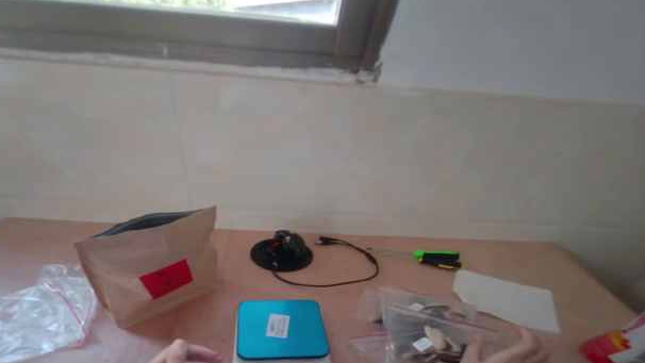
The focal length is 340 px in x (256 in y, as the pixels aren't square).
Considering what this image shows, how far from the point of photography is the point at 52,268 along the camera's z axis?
50.9cm

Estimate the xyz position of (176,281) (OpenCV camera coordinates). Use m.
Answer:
(-0.202, 0.178, 0.422)

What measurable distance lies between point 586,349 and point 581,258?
43.9 centimetres

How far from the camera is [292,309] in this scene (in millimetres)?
469

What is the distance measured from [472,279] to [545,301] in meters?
0.130

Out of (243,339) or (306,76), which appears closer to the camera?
(243,339)

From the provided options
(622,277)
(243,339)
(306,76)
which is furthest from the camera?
(622,277)

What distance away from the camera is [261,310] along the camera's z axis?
0.459 meters

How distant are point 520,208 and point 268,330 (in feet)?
2.017

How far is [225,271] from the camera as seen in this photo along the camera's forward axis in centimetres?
58.9

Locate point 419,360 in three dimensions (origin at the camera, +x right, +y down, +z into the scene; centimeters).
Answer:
(13.0, 30.4, 38.8)

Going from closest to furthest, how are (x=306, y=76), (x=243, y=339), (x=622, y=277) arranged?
(x=243, y=339), (x=306, y=76), (x=622, y=277)

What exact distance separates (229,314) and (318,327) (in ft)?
0.481

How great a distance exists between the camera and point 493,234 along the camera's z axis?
782 mm

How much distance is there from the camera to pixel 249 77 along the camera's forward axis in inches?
23.18

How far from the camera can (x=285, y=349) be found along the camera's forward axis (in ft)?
1.301

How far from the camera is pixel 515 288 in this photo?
0.635 metres

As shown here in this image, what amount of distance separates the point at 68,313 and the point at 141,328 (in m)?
0.112

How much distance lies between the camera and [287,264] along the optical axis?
0.619 m

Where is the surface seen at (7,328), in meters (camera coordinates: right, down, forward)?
(-0.444, 0.263, 0.376)

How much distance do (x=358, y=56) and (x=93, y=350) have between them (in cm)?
67.6

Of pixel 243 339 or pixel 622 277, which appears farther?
pixel 622 277
